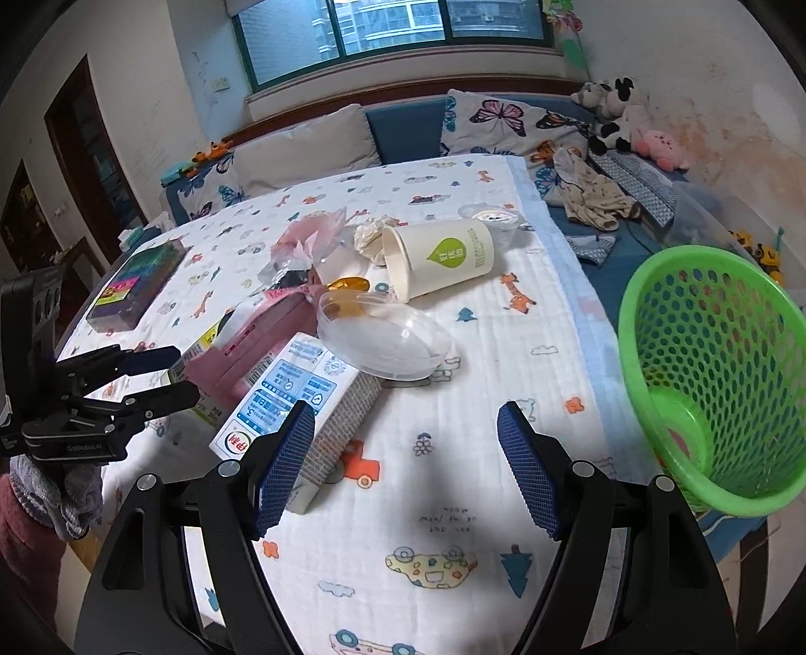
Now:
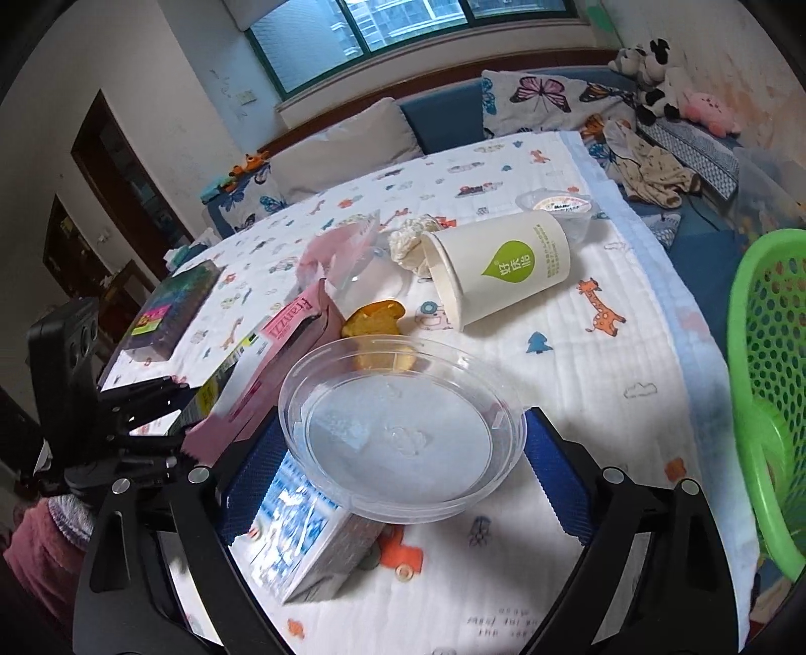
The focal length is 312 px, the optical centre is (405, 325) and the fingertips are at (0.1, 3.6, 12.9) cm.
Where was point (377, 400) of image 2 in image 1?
[350, 336]
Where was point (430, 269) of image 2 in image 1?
[386, 257]
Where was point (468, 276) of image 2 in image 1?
[416, 259]
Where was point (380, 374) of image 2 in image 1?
[351, 319]
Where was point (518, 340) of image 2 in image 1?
[450, 312]
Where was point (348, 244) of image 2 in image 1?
[326, 226]
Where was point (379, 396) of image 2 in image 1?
[352, 333]
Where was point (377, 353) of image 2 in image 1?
[356, 303]
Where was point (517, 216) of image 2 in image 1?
[457, 222]
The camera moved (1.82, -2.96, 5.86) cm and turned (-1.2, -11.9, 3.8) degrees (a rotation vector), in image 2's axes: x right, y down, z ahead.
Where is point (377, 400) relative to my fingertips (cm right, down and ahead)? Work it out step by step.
Match in image 1: (350, 336)
Lens distortion: small
Without the rotation = (350, 336) rotated by (1.2, 11.9, -3.8) degrees = (416, 331)
Shift in y = 331 − 400 = -69 px
Pixels from centre = 331 − 325 = 6 px
Depth = (focal length × move down − pixels from centre × move ahead) / shift = (312 × (-2.96) − 6 × 5.86) / (-69) = (-923.52 − 35.16) / (-69) = -958.68 / (-69) = 13.9 cm
Right of the camera = (x − centre x) × depth / focal length = (377 − 405) × 13.9 / 312 = -1.2 cm
Down from the camera = (y − centre y) × depth / focal length = (400 − 325) × 13.9 / 312 = 3.3 cm
Offset = (right, down, depth) − fingertips = (-1.2, 3.3, 13.9) − (0.1, 3.6, 12.9) = (-1.3, -0.3, 1.0) cm
Between the fingers? maybe
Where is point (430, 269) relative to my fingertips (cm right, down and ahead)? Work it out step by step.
Match in image 1: (386, 257)
Lens distortion: small
Without the rotation = (386, 257) rotated by (1.2, 11.9, -3.8) degrees = (446, 249)
Shift in y = 249 − 269 = -20 px
Pixels from centre = 249 − 325 = -76 px
Depth = (focal length × move down − pixels from centre × move ahead) / shift = (312 × (-2.96) − (-76) × 5.86) / (-20) = (-923.52 − (-445.36)) / (-20) = -478.16 / (-20) = 23.9 cm
Right of the camera = (x − centre x) × depth / focal length = (430 − 405) × 23.9 / 312 = 1.9 cm
Down from the camera = (y − centre y) × depth / focal length = (269 − 325) × 23.9 / 312 = -4.3 cm
Offset = (right, down, depth) − fingertips = (1.9, -4.3, 23.9) − (0.1, 3.6, 12.9) = (1.8, -7.9, 11.0) cm
Between the fingers? no
